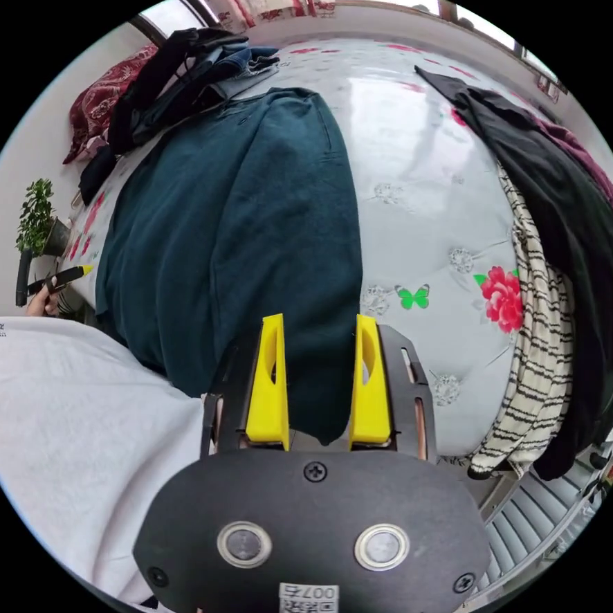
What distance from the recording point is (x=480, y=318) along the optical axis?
0.167m

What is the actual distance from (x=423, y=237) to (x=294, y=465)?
0.789 ft

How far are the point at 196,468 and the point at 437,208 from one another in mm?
306

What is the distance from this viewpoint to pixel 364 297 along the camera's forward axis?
19.4cm

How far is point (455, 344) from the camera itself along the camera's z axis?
0.168 meters

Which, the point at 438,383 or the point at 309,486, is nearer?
the point at 309,486

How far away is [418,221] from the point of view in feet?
0.650

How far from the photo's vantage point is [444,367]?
16.6cm

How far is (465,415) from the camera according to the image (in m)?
0.150

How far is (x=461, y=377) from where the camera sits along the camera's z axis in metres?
0.160

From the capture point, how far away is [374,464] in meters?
0.042

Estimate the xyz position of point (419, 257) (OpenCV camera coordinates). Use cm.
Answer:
(12.5, -5.6, 19.1)

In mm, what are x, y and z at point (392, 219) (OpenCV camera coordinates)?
(100, -103, 204)

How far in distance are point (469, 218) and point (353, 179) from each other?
161mm

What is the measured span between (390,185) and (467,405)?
0.281 m

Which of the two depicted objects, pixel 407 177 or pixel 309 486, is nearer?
pixel 309 486

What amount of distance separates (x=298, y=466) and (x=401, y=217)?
248 mm

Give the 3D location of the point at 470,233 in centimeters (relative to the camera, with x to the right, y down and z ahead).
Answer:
(20.5, -9.6, 18.4)

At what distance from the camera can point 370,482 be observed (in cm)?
3.7

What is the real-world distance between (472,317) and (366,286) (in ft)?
0.424
